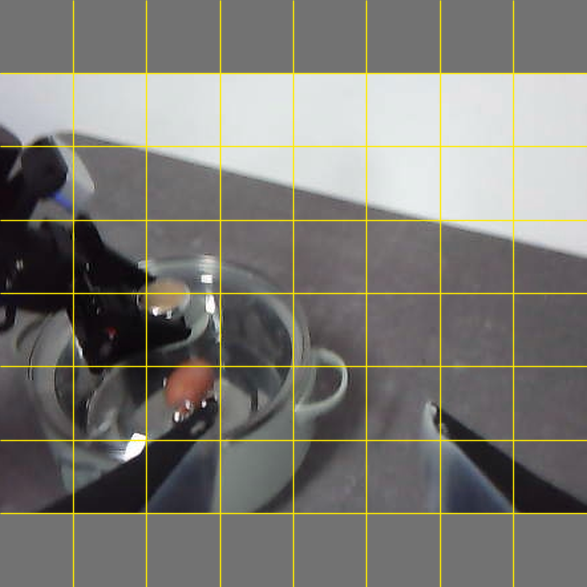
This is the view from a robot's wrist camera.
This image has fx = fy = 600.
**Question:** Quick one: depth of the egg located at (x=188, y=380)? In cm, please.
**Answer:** 55.6 cm.

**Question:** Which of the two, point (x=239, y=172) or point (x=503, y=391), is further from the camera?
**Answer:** Point (x=239, y=172).

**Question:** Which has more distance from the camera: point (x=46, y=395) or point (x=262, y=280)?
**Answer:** Point (x=262, y=280).

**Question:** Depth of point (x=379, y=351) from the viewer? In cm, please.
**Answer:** 70.6 cm.

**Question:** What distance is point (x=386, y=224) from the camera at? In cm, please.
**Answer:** 89.4 cm.

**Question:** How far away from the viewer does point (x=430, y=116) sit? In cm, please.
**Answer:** 80.7 cm.

